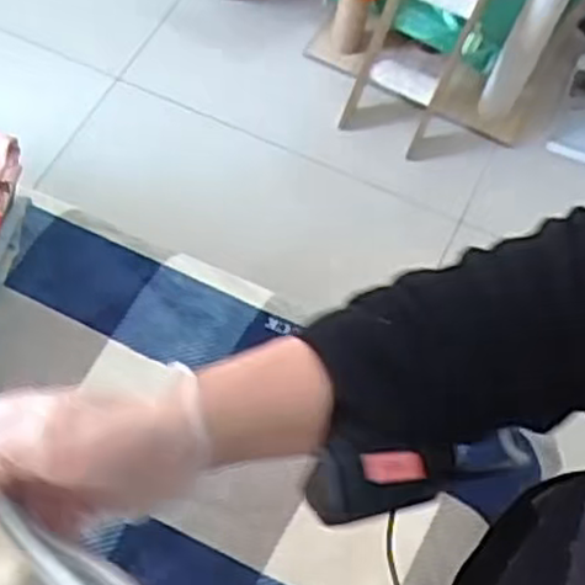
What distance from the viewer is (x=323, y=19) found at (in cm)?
191.0

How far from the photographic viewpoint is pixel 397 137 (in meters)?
1.821

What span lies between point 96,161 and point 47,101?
11.98 inches

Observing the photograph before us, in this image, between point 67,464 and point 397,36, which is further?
point 397,36

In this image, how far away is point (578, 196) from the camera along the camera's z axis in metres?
1.897

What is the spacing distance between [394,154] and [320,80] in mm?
216

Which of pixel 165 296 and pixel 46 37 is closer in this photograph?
pixel 165 296

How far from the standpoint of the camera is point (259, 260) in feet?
6.032

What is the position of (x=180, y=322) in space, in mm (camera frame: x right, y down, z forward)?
(-134, 35, 1020)

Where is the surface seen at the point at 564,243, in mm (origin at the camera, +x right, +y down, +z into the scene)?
(121, -20, 424)

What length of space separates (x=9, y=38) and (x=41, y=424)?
1.605m

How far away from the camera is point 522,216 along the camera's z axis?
73.08 inches

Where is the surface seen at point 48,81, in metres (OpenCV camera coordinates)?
(-0.522, -0.447, 1.846)

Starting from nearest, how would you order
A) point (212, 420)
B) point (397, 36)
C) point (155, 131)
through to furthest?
point (212, 420) → point (155, 131) → point (397, 36)

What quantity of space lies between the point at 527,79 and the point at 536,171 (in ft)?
0.604

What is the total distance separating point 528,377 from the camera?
1.385 feet

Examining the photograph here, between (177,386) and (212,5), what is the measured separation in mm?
1648

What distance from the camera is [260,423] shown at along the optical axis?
39.4 cm

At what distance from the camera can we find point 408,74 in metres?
1.788

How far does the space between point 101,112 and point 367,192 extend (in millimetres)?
556

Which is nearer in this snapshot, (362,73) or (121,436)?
(121,436)

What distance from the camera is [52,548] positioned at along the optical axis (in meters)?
0.358

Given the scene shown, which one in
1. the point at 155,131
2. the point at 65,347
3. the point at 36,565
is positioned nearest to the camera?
the point at 36,565
